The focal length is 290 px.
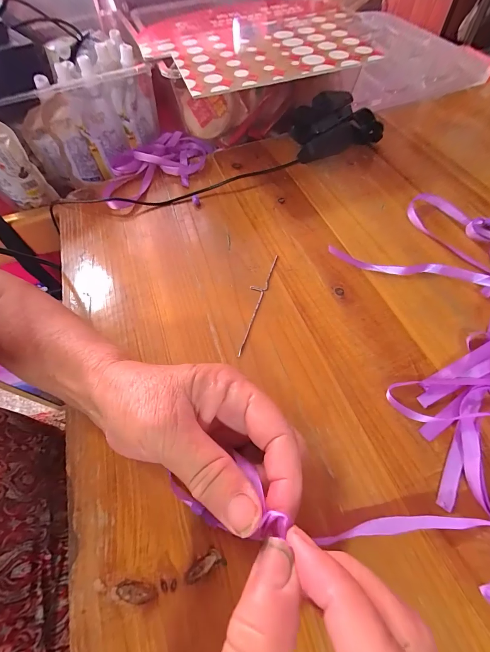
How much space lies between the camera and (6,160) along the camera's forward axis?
15.24 inches

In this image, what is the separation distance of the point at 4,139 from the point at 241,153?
0.310m

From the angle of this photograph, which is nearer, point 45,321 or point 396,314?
point 45,321

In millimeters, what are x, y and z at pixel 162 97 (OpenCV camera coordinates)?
(-120, -335, 418)

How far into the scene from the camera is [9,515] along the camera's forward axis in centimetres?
20.9

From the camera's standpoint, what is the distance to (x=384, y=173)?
39.0 cm

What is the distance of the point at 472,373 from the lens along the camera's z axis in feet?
0.752

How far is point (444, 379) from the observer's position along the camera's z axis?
22.8cm

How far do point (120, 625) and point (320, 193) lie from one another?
17.01 inches

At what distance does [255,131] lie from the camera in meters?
0.452

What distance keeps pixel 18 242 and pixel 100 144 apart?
0.639ft

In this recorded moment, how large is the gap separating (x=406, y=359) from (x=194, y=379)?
188mm

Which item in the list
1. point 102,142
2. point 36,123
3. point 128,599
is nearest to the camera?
point 128,599

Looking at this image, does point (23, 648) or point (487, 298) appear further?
point (487, 298)

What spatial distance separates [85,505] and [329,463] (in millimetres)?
180

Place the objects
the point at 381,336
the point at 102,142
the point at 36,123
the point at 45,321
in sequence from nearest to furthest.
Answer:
the point at 45,321 → the point at 381,336 → the point at 36,123 → the point at 102,142

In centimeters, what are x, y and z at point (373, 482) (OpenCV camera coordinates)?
(9.0, 10.9, 20.0)

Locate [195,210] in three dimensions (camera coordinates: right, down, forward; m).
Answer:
(-0.062, -0.145, 0.356)

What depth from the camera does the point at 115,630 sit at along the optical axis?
0.563 ft

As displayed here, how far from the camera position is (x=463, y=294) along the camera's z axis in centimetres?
27.2

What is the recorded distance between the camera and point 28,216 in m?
0.430

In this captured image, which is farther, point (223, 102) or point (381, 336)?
point (223, 102)

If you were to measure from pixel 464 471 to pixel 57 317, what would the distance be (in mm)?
320
